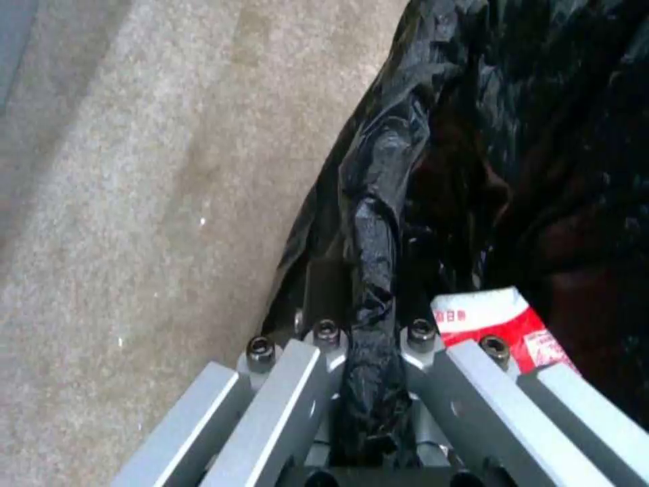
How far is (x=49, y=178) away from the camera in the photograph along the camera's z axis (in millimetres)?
328

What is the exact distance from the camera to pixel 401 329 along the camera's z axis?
0.094 metres

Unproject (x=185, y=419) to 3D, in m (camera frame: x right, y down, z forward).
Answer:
(-0.030, 0.028, 0.071)

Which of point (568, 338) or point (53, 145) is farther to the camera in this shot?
point (53, 145)

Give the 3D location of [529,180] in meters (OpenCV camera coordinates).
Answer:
(0.128, -0.031, 0.210)

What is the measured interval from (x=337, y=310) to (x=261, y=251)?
0.278 meters

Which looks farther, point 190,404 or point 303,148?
point 303,148

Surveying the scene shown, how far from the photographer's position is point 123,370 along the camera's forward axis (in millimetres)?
301

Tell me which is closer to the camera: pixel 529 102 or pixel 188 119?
pixel 529 102

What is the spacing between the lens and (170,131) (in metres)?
0.376

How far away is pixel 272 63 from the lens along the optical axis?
0.442m

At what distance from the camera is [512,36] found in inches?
6.44

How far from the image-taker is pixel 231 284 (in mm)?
348

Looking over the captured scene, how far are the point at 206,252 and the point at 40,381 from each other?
158 mm

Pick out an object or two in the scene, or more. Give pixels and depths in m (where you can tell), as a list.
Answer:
- black bag (514, 135): 0.193 m
- red-and-white packet (504, 325)

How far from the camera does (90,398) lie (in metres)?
0.288

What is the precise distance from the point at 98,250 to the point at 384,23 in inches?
18.06

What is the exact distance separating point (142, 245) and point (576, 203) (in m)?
0.364
